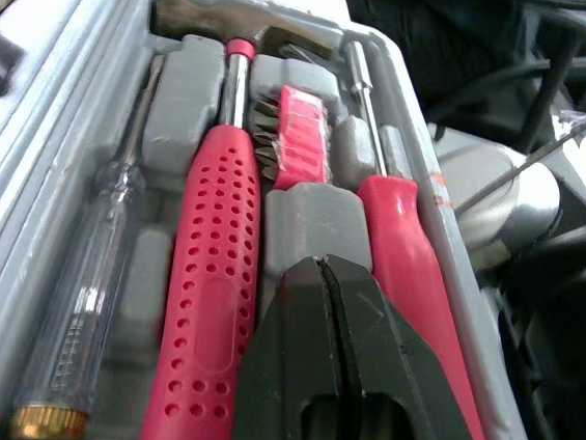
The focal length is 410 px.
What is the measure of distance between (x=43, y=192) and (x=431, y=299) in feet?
0.309

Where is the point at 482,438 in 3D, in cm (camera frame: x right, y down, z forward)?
(3.9, 4.5, 8.2)

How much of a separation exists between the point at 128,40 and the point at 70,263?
81 mm

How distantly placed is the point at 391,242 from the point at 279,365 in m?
0.060

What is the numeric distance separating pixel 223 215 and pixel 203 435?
5.1 centimetres

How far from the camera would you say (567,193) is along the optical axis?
278mm

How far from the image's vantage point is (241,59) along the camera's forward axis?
0.149 metres

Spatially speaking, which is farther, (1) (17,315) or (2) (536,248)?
(2) (536,248)

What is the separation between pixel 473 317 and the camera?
4.19 inches

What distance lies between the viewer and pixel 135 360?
0.085 metres

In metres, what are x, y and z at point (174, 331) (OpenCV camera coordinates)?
(-0.025, 0.024, 0.085)

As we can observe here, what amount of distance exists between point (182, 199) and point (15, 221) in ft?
0.137

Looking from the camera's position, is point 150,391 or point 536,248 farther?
point 536,248

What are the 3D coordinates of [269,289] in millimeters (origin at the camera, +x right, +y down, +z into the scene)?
(-6, 17, 101)

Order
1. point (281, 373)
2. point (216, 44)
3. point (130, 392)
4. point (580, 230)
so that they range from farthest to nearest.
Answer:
point (580, 230)
point (216, 44)
point (130, 392)
point (281, 373)

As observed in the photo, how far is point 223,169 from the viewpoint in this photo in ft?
0.372

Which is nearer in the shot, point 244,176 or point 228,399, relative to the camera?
point 228,399

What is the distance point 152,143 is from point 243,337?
60mm

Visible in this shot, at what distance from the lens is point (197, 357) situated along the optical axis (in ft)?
0.264

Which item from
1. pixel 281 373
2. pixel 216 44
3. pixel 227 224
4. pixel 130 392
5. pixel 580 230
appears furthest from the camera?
pixel 580 230

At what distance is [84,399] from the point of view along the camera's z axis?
7.4 cm

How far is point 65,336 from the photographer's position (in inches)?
3.08

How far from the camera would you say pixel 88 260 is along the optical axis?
0.089m
